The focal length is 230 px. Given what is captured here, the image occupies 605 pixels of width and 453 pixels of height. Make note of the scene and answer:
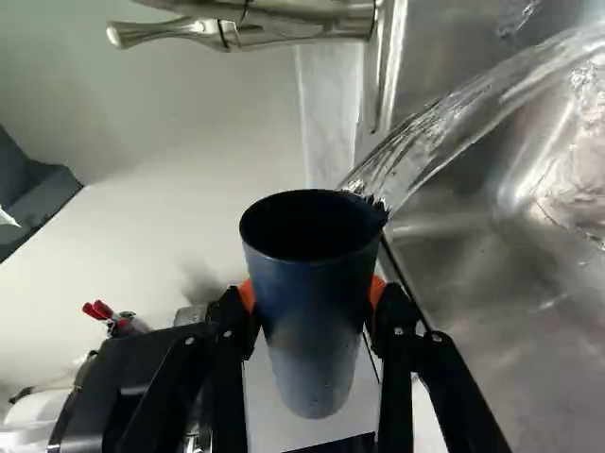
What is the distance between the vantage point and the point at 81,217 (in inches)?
18.60

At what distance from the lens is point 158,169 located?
16.80 inches

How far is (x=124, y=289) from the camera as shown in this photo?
0.642 metres

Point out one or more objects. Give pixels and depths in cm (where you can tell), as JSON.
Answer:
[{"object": "faucet", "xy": [350, 19], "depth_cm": 22.4}, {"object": "dark-blue tapered cup", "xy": [317, 312]}]

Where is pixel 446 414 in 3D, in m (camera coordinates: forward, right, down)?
(0.096, 0.059, 0.078)

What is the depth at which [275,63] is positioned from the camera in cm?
33.8

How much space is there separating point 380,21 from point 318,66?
0.419 ft

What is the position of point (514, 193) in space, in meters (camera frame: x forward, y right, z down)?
(0.310, 0.285, -0.057)

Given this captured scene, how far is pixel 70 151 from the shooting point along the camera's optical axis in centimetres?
38.5

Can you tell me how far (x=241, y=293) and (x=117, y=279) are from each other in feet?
2.221

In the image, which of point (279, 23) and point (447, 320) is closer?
point (279, 23)

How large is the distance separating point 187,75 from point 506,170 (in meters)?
0.477

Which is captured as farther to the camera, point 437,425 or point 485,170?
point 485,170

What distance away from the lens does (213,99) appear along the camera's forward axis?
360 mm

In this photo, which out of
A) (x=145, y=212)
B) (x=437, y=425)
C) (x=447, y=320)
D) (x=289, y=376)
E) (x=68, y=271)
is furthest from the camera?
(x=68, y=271)

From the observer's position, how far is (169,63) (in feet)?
1.058

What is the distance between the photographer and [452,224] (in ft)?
1.053

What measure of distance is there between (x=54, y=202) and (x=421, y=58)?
1.892 feet
